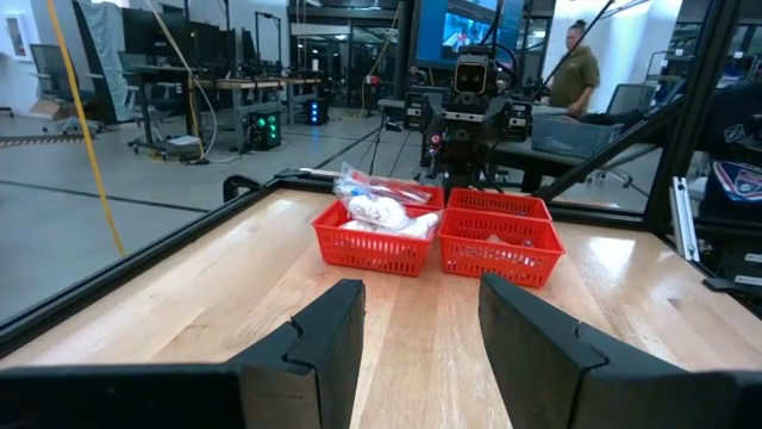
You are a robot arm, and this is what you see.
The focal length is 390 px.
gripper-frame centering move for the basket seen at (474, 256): 10 centimeters to the right / 15 centimeters down
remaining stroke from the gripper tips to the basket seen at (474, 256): 34 centimeters
